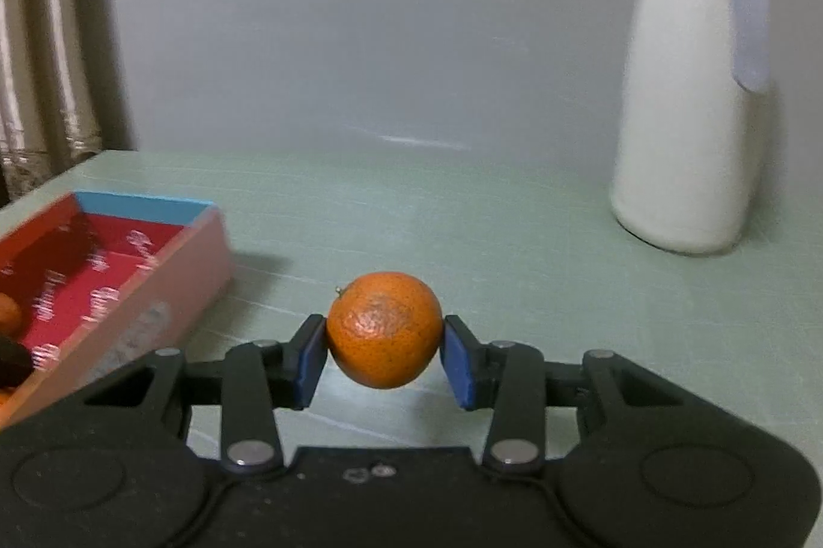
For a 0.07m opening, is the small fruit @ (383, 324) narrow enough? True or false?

True.

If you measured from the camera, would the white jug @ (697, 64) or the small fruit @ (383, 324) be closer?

The small fruit.

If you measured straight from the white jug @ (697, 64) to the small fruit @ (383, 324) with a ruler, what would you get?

About 0.273m.

